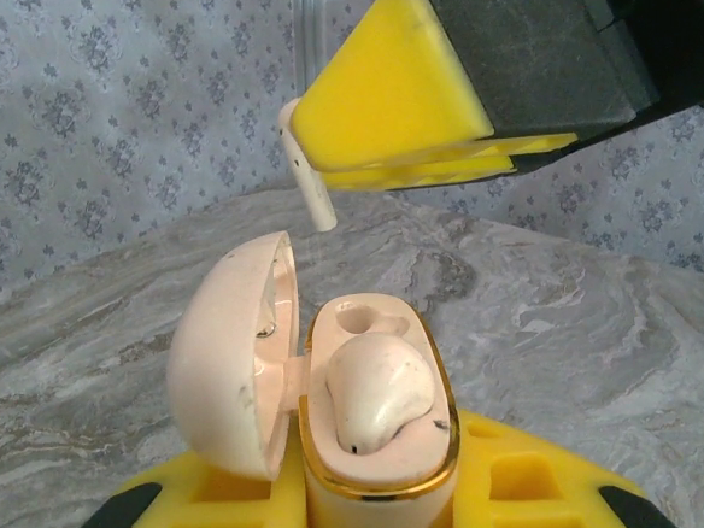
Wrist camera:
Query: Depth reading at pixel (x=596, y=222), in centimeters? Digits only.
Result: 69.1
Query: How far away does the socket at (x=363, y=322) sit from the point where this was shot, in centimeters? Digits only.
Result: 9.6
Query: what is distance of pixel (x=553, y=83) to the camera
[centimeters] Digits only.
Result: 9.0
Query: Pixel (x=485, y=381) is how far from the camera, in centimeters? Digits only.
Result: 40.2
Query: Pixel (x=685, y=37) vs pixel (x=490, y=318): is the first one farther from the camera?
Result: no
Query: Depth of pixel (x=12, y=340) from the viewer, in centimeters? Digits only.
Result: 44.8
Query: What is the distance between the camera and pixel (x=305, y=262), in centimeters? Digits only.
Result: 58.1
